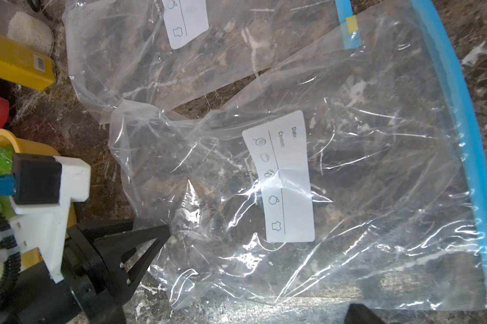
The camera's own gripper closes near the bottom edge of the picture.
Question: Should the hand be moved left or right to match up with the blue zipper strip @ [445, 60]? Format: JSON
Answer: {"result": "right"}

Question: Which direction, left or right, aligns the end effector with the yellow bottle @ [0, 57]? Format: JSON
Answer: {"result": "left"}

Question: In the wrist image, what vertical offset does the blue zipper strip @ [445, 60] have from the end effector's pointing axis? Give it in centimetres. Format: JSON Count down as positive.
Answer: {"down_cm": -9.1}

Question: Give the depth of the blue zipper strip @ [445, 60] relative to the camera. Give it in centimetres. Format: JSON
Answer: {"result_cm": 19.8}

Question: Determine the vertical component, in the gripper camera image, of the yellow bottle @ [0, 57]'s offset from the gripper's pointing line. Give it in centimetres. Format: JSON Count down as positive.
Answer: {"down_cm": -9.6}

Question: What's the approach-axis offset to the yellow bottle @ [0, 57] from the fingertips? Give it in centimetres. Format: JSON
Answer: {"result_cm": 28.6}

